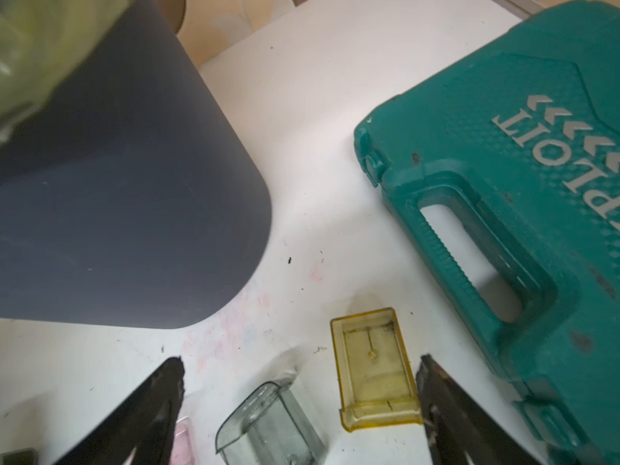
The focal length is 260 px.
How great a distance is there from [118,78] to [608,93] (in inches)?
10.42

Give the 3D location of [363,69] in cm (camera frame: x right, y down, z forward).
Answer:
(6.5, -18.5, 31.8)

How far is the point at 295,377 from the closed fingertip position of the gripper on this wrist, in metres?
0.120

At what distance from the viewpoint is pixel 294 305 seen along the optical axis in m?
0.225

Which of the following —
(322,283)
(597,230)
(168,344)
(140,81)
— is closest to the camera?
(140,81)

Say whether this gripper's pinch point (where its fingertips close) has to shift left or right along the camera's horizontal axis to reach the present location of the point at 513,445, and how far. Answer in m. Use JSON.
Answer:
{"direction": "right", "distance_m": 0.046}

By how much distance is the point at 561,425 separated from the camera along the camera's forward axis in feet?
0.388

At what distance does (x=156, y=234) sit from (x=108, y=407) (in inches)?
8.17

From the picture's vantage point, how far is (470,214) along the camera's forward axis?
18.1cm

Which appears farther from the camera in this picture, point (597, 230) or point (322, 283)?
point (322, 283)

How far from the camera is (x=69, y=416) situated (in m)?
0.245

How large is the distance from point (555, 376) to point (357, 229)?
0.484 ft

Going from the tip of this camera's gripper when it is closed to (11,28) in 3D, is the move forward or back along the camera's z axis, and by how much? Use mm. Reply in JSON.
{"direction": "back", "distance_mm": 37}

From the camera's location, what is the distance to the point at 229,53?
17.16 inches

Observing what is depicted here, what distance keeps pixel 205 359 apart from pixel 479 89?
29.6 centimetres

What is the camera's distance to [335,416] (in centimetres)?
18.5

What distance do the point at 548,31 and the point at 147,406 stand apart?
1.019 feet

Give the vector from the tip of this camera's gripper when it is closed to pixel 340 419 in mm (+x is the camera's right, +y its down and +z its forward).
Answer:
(23, 64, 75)

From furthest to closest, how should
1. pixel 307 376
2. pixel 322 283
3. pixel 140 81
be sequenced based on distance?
pixel 322 283 → pixel 307 376 → pixel 140 81

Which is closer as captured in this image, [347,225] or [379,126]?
[379,126]

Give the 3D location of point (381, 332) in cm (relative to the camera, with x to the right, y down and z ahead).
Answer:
(5.3, 6.9, 19.7)

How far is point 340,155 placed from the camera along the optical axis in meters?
0.275

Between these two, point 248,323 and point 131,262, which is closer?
point 131,262

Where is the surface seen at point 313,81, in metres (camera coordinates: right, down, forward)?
(0.004, -0.183, 0.337)

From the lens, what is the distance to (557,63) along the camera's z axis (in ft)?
0.596

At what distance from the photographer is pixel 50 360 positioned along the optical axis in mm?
279

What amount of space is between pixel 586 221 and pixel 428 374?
126mm
